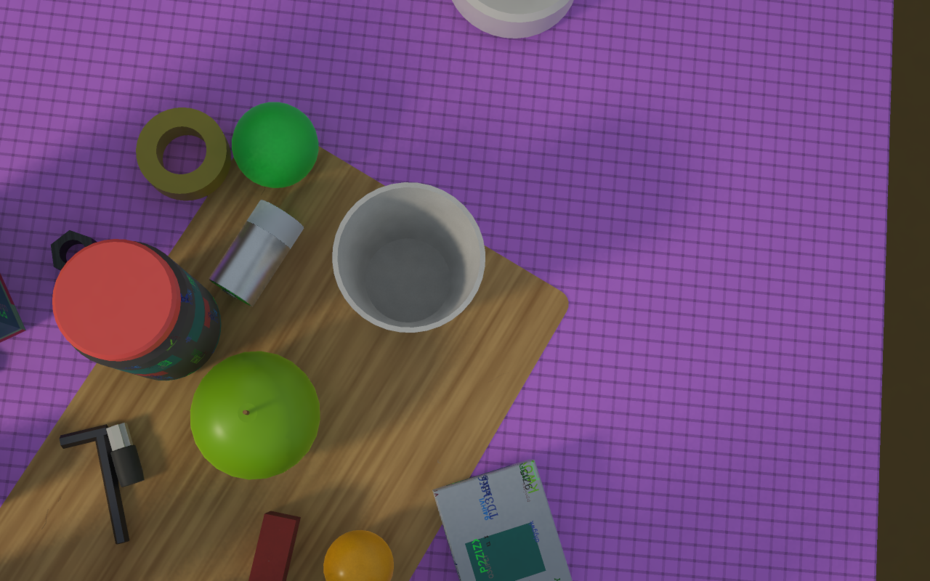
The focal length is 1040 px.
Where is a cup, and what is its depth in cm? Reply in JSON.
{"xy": [408, 257], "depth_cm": 68.8}
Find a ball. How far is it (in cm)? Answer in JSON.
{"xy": [275, 144], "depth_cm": 64.3}
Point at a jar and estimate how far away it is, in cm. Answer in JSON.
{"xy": [136, 311], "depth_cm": 54.5}
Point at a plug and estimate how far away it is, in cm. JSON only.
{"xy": [125, 455], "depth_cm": 64.8}
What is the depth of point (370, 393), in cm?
67.7
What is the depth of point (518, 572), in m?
0.637
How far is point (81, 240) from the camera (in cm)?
66.8
